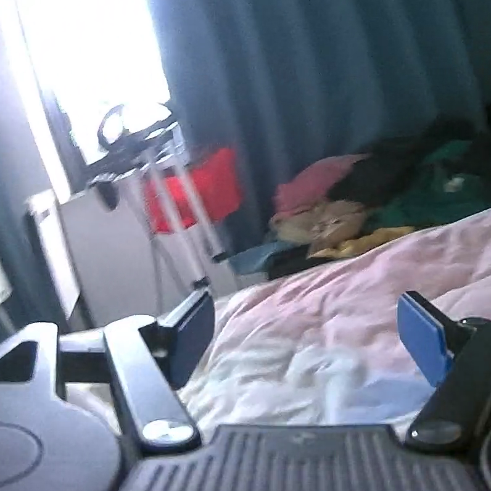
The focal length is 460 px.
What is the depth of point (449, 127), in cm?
149.5
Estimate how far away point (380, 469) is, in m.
0.051
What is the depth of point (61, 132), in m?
1.948
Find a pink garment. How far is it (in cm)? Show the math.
Location: (308, 189)
Edges: (275, 209), (360, 155)
Apparent size = √((360 - 275)² + (209 - 155)²) = 101 px
Physical size ≈ 35.9 cm
Distance = focal length × physical size / apparent size = 460 × 35.9 / 101 = 163.5 cm
